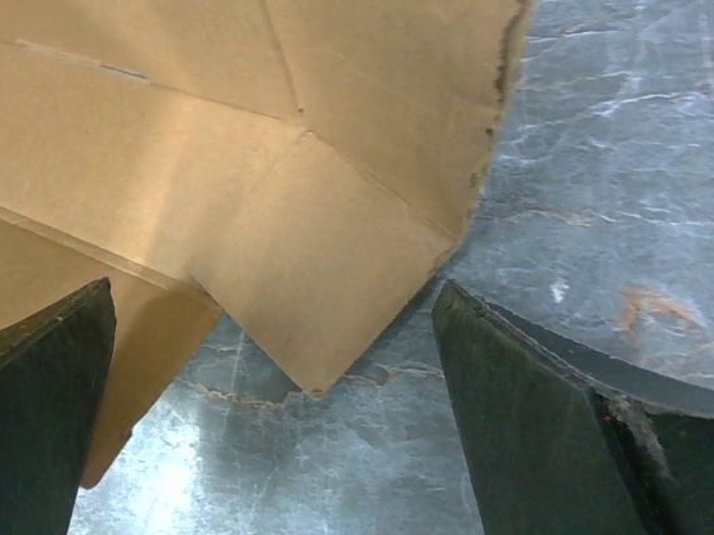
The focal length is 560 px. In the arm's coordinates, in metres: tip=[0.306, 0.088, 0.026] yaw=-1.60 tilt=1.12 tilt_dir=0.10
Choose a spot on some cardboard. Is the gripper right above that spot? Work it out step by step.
Cardboard: at (211, 135)
Going straight down, the gripper lands at: (286, 295)
Gap right in the image ≈ -0.025 m
Gap up in the image ≈ 0.052 m
Image right, in the arm's axes = (cos(yaw), sin(yaw)) = (cos(-1.60), sin(-1.60)) = (-0.029, -1.000)
Image up, in the arm's axes = (-sin(yaw), cos(yaw)) = (1.000, -0.029)
Move = gap right × image right + gap up × image up = -0.025 × (-0.029, -1.000) + 0.052 × (1.000, -0.029) = (0.053, 0.023) m
Target = tip + move = (0.306, 0.088) + (0.053, 0.023) = (0.359, 0.111) m
Length of the move = √(0.053² + 0.023²) = 0.058 m
Lined up (within 0.02 m)? 0.058 ≥ 0.02, so no
